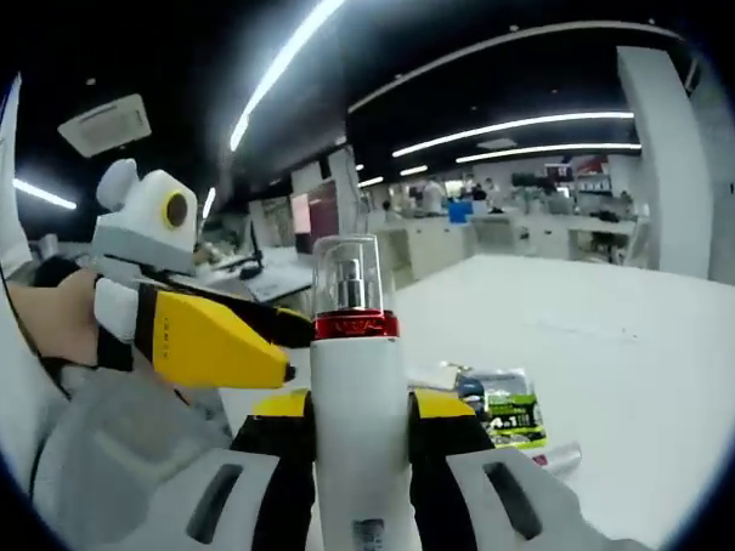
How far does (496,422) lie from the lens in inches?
10.13

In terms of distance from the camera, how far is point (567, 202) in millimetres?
2949

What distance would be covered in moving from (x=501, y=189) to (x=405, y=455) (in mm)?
5653

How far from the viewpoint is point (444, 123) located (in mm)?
3959

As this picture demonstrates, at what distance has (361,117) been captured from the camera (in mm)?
3868

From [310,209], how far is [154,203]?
2.289 feet

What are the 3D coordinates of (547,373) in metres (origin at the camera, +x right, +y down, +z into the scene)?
(0.288, 0.154, 0.317)

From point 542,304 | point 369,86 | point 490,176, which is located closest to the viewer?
point 542,304

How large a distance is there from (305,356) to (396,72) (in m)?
3.349

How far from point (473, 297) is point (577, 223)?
2222 millimetres

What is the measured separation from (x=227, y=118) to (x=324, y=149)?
9.693 feet

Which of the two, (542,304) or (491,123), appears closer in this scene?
(542,304)

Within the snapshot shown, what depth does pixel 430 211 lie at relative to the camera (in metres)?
4.795

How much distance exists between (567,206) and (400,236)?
2721 millimetres

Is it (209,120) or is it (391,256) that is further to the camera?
(391,256)

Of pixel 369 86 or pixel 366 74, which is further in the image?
pixel 369 86

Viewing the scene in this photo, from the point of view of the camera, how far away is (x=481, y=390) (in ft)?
1.059

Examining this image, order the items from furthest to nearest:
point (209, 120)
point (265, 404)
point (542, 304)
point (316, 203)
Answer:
point (209, 120)
point (316, 203)
point (542, 304)
point (265, 404)

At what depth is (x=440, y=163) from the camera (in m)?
4.920

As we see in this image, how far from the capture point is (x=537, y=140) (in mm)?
3717

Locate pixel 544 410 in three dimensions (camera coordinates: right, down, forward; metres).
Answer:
(0.239, 0.180, 0.249)

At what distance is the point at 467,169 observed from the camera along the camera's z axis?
4825 millimetres

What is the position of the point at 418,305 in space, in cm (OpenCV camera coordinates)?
(14.3, 8.3, 71.1)
